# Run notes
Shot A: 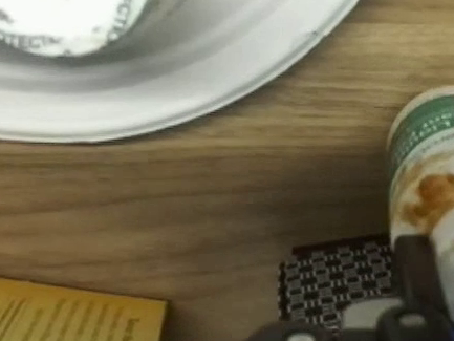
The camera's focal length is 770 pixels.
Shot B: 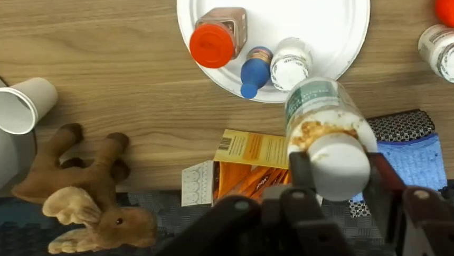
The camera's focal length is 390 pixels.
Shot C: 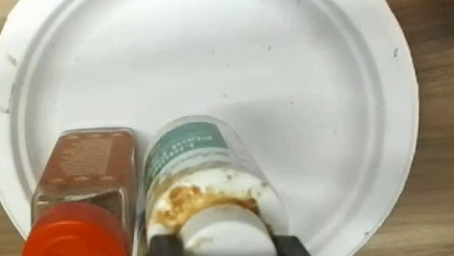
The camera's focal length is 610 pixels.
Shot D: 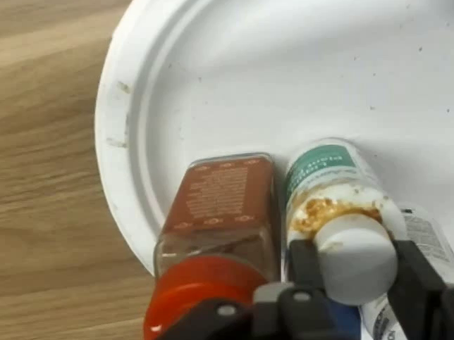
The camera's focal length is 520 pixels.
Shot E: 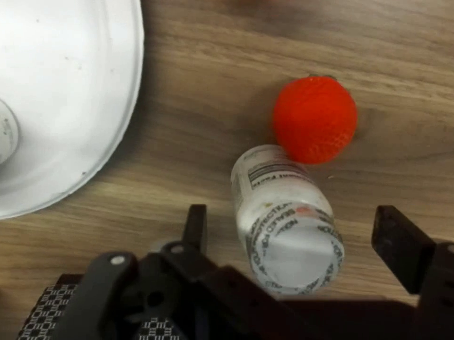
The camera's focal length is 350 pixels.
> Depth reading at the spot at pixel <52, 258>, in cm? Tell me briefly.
Approximately 23.5 cm.
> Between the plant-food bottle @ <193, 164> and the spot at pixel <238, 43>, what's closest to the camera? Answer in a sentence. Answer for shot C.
It looks like the plant-food bottle @ <193, 164> is nearer.
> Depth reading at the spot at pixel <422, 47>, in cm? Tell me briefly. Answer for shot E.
About 19.4 cm from the camera.
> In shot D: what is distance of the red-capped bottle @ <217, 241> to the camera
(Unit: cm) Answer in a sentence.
I'd estimate 17.8 cm.
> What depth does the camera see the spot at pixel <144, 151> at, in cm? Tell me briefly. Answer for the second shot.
Roughly 58.1 cm from the viewpoint.
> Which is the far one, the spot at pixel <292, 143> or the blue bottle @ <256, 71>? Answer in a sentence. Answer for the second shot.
The blue bottle @ <256, 71> is more distant.
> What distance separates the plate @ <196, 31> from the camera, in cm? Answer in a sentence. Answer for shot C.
I'd say 31.4 cm.
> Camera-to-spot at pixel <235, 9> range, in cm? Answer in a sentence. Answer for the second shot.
It's roughly 43.6 cm from the lens.
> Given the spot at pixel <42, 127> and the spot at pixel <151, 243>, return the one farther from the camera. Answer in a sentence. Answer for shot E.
The farther one is the spot at pixel <151, 243>.
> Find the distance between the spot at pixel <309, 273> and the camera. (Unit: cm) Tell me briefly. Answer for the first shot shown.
Maybe 23.3 cm.
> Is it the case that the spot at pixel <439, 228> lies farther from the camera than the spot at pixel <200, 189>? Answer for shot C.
Yes.
